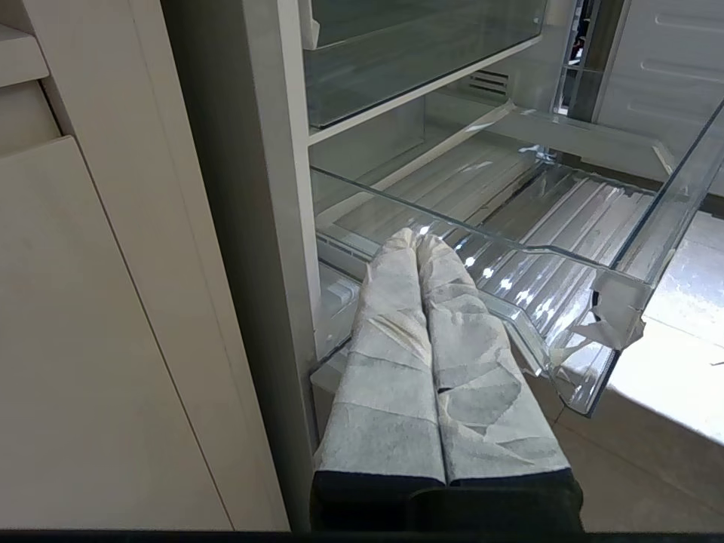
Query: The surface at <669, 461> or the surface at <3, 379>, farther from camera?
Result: the surface at <669, 461>
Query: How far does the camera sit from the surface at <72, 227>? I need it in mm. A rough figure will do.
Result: 267 millimeters
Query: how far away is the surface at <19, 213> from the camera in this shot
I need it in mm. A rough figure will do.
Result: 248 millimeters
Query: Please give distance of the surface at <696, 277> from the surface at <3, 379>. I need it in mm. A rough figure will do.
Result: 2020 millimeters
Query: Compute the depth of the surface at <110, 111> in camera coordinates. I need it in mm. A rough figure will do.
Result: 262 millimeters
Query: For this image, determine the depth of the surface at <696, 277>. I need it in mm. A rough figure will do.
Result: 1734 millimeters
